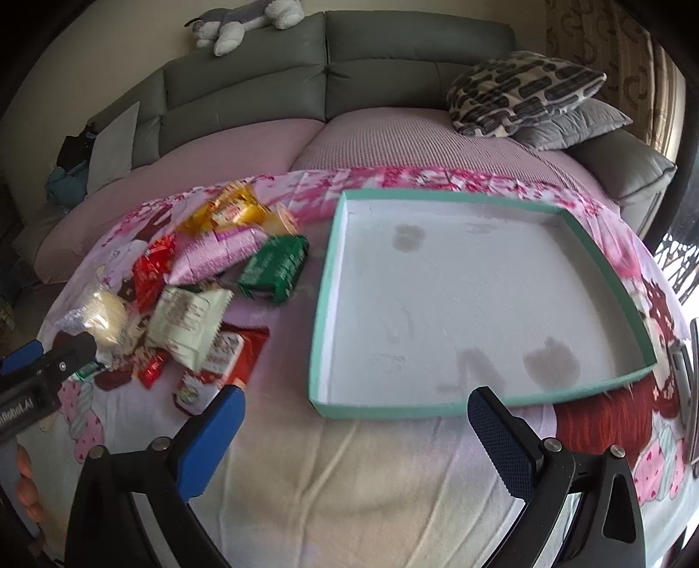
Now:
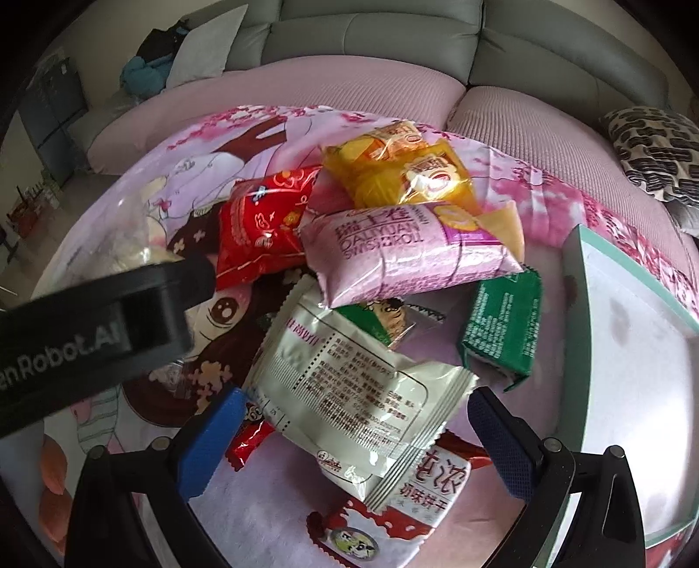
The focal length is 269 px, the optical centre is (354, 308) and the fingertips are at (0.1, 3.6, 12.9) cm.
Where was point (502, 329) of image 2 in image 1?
[261, 270]
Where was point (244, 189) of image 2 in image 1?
[142, 254]
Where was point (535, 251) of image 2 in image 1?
[322, 224]
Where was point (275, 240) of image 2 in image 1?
[158, 274]
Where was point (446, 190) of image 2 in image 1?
[239, 216]
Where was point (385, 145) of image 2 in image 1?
[214, 204]
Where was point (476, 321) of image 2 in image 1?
[246, 272]
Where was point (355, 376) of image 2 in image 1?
[181, 305]
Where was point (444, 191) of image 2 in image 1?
[237, 217]
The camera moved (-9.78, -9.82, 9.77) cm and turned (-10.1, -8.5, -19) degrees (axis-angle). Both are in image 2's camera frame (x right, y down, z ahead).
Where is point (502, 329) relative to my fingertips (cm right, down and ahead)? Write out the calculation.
In image 1: (261, 270)
Lens distortion: too large to triangulate
Depth ≈ 11.6 cm
Right of the camera ≈ 7.1 cm
Down from the camera ≈ 1.0 cm
Offset = (right, down, depth) − fingertips = (7.1, 1.0, 11.6) − (0.1, 3.6, 12.9) = (7.0, -2.6, -1.3) cm
Between the fingers? no
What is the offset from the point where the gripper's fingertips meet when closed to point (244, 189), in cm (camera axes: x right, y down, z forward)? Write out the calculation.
In image 1: (142, 254)
Lens distortion: too large to triangulate
Depth ≈ 13.3 cm
Right of the camera ≈ -6.2 cm
Down from the camera ≈ -6.8 cm
Offset = (right, down, depth) − fingertips = (-6.2, -6.8, 13.3) − (0.1, 3.6, 12.9) = (-6.3, -10.4, 0.4) cm
Between the fingers? no
